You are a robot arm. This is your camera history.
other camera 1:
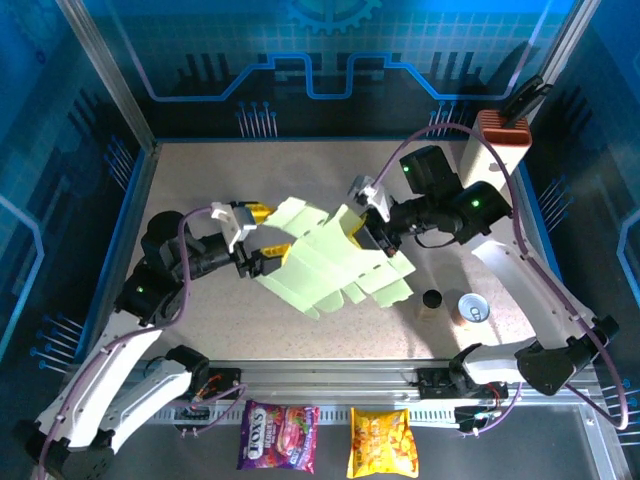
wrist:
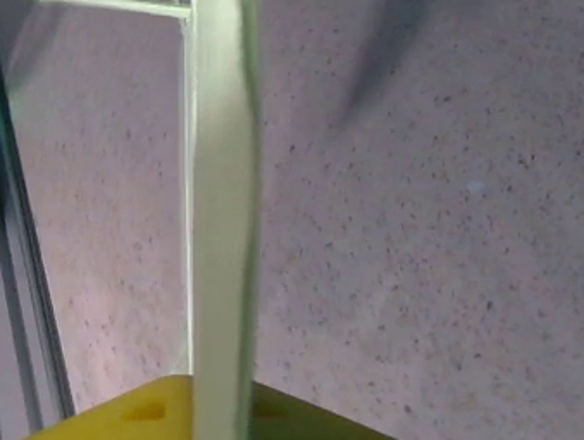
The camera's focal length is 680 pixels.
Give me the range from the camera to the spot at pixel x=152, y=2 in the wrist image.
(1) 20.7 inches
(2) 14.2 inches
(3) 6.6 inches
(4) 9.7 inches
1

